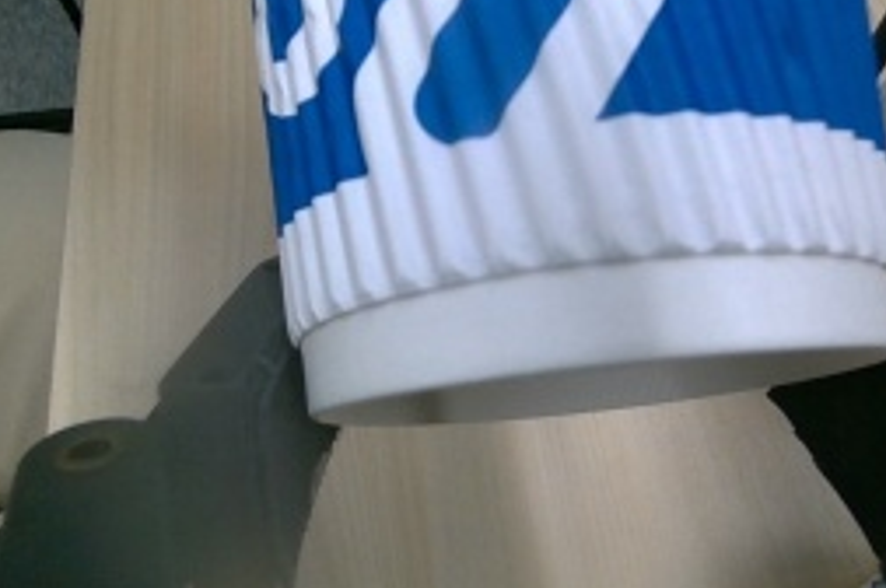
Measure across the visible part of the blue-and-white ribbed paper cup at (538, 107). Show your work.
Real size ≈ 5.6 cm
Edges: (272, 137), (874, 70)
Size in pixels = √((874 - 272)² + (137 - 70)²) = 606 px
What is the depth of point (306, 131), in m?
0.068
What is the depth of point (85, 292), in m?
0.241
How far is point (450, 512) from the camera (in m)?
0.210
